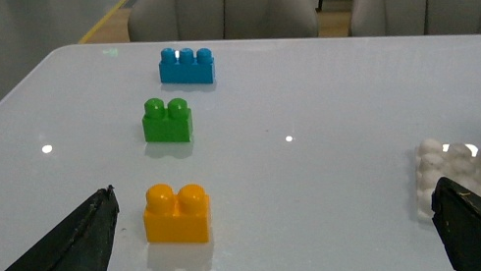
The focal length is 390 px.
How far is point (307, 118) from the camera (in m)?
0.599
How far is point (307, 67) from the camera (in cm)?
76.4
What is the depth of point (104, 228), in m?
0.091
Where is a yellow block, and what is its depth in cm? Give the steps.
Pixel: (175, 217)
Endpoints: (144, 213), (209, 213)
Size in pixels = 209 - 144 = 65 px
True size ≈ 6.4 cm
Distance from the camera = focal length * true size / size in pixels = 390 * 6.4 / 65 = 38.4 cm
